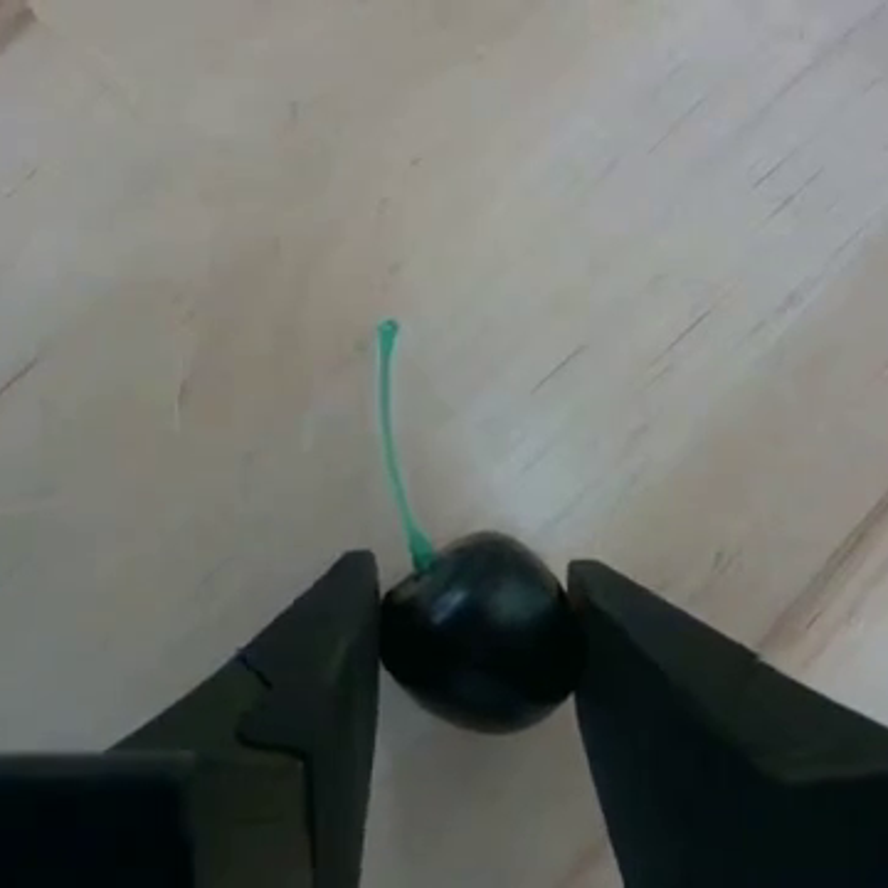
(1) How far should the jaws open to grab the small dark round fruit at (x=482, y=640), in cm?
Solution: around 2.3 cm
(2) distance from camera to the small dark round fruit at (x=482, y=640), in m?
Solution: around 0.095 m
